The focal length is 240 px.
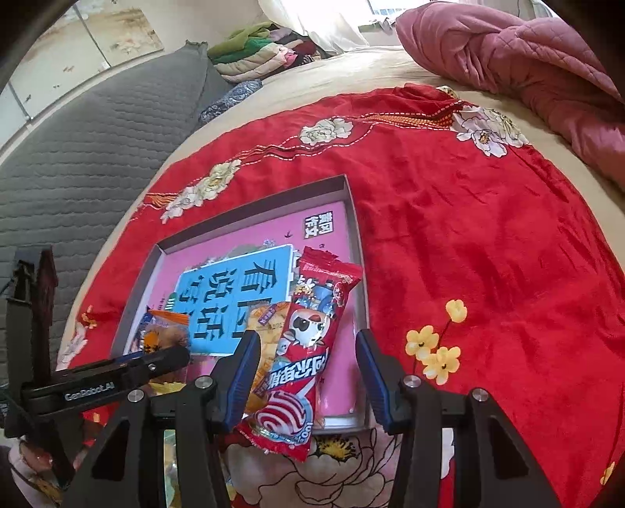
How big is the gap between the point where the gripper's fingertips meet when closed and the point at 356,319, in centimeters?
4.2

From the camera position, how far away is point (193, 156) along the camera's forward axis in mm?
556

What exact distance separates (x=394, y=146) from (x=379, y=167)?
0.046 m

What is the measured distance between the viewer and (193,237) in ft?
1.010

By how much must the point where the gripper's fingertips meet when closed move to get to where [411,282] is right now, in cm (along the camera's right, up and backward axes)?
(7.5, 3.0, -4.0)

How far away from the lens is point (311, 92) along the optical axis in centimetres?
58.3

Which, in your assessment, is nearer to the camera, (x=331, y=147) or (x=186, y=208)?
(x=331, y=147)

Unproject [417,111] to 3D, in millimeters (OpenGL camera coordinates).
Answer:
(171, 257, -288)

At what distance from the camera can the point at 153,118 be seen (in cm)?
74.7

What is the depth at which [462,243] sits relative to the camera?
16.5 centimetres

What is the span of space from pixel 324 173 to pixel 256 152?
0.626 feet

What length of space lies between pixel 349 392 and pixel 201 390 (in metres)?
0.097

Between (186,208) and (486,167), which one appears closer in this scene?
(486,167)

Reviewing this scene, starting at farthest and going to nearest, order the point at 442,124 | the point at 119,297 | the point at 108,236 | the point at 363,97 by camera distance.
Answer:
the point at 108,236
the point at 363,97
the point at 119,297
the point at 442,124

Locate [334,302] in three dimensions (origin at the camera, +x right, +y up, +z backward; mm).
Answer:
(13, -15, -124)

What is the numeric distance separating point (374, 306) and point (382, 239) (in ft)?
0.209

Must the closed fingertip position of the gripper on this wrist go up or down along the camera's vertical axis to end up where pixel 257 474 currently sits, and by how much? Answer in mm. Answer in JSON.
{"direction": "down", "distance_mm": 109}

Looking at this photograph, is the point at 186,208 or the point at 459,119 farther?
the point at 186,208

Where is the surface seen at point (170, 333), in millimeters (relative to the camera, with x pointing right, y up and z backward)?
(-114, -49, -168)

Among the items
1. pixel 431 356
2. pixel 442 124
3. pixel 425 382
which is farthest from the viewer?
pixel 442 124

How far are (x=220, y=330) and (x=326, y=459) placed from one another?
146mm

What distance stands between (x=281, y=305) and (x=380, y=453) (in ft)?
0.395

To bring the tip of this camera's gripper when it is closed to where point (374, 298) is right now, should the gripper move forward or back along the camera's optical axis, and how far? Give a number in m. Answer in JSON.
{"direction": "forward", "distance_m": 0.046}

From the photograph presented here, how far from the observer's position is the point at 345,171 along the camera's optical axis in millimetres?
273

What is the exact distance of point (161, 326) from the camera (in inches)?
6.77

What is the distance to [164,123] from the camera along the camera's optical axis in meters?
0.804

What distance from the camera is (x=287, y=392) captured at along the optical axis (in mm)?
103
